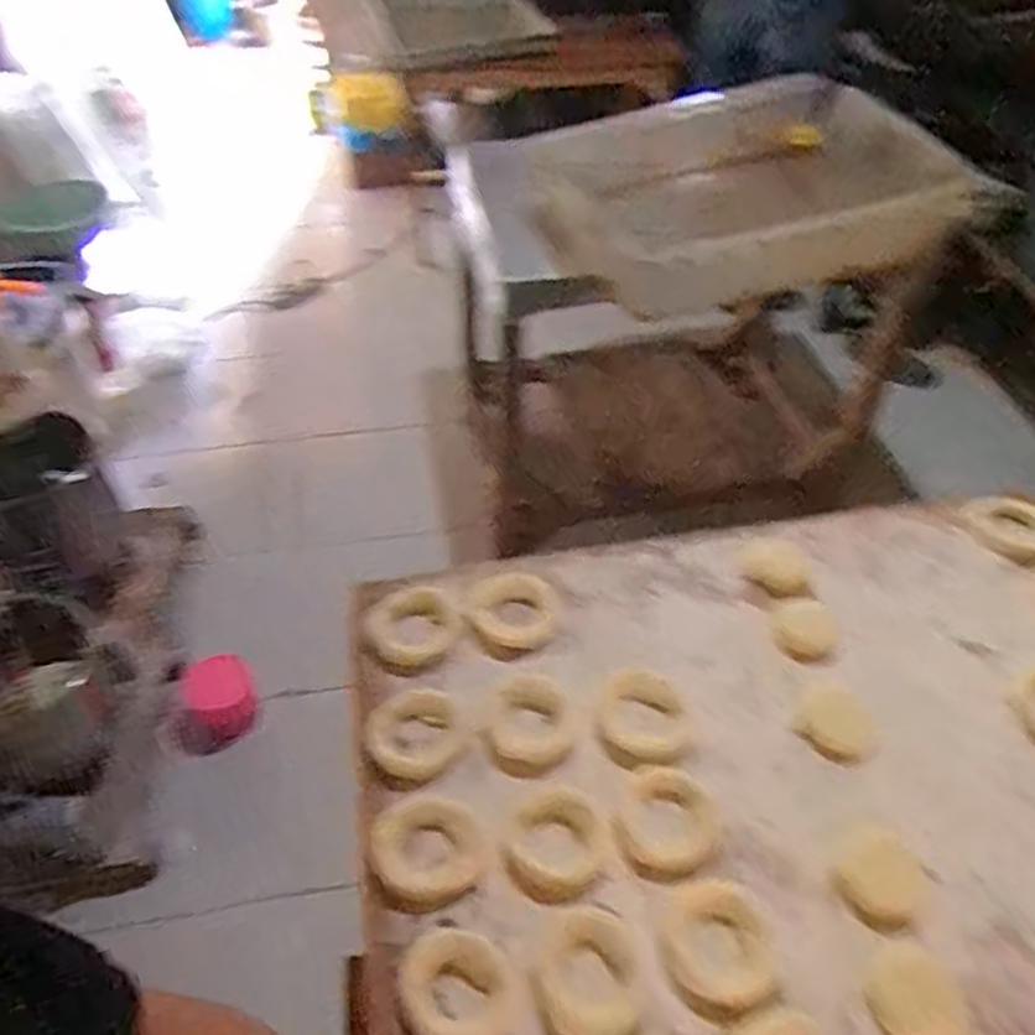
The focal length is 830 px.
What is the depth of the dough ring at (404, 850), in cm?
50.6
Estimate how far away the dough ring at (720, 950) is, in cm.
47.1
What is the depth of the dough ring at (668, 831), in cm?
52.3
